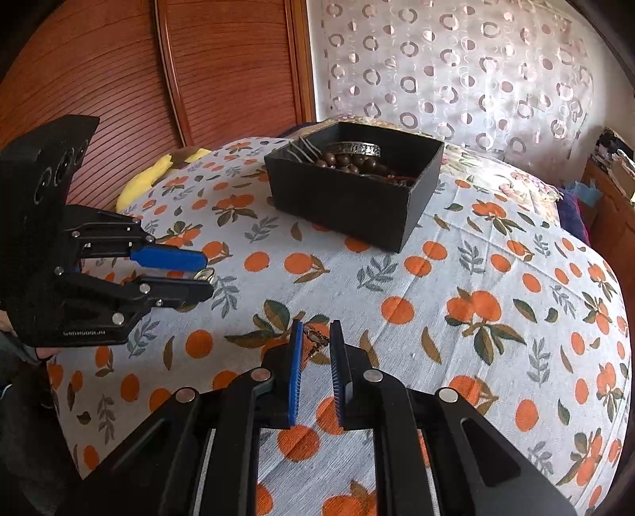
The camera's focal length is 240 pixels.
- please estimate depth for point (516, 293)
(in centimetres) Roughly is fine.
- Close to 14 centimetres.
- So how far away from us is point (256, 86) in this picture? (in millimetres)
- The depth is 871 millimetres.
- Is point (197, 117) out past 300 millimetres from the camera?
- yes
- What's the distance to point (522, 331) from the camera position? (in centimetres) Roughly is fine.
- Looks like 12 centimetres.
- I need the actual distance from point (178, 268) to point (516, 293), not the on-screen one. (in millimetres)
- They're about 259 millimetres apart.
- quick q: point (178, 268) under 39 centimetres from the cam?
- yes
